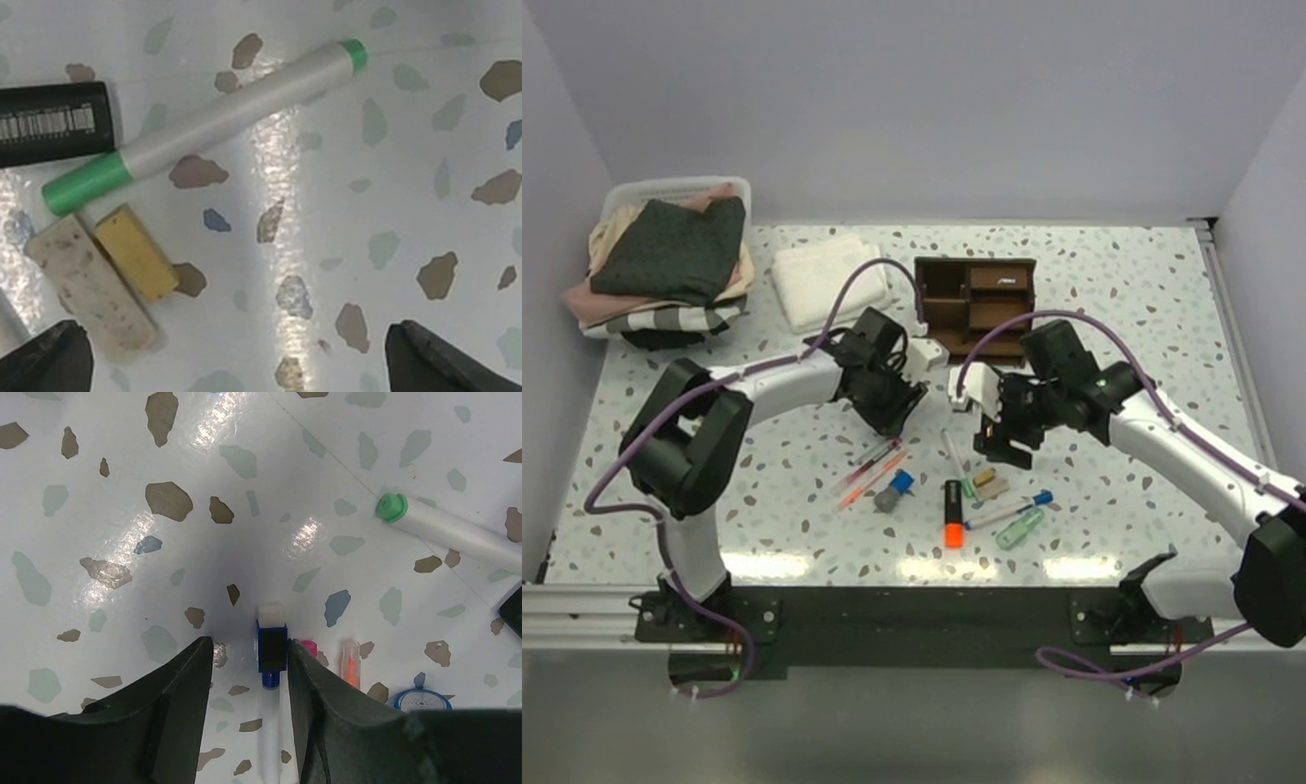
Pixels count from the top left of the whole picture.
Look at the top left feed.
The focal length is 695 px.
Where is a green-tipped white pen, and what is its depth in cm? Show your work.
Pixel: (215, 125)
Edges: (46, 206), (365, 49)
Size in pixels = √((365 - 46)² + (206 - 49)²) = 356 px
True size ≈ 12.4 cm
Distance from the camera = focal length × true size / size in pixels = 695 × 12.4 / 356 = 24.2 cm
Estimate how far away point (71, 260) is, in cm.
24.1
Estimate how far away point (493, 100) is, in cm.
25.8
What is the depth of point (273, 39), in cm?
24.5
